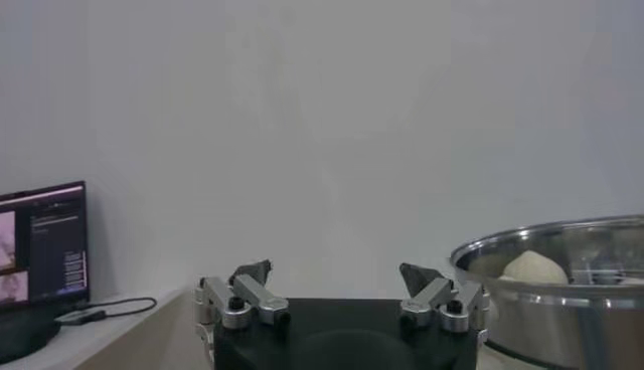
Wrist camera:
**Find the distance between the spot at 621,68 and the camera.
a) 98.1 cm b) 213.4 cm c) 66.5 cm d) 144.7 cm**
c) 66.5 cm

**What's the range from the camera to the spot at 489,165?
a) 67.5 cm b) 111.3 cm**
a) 67.5 cm

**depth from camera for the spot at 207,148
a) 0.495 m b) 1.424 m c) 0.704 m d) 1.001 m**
c) 0.704 m

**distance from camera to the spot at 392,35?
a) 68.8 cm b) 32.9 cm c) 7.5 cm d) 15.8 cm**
a) 68.8 cm

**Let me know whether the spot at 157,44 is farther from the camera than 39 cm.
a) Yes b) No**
a) Yes

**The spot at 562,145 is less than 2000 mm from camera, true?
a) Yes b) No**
a) Yes

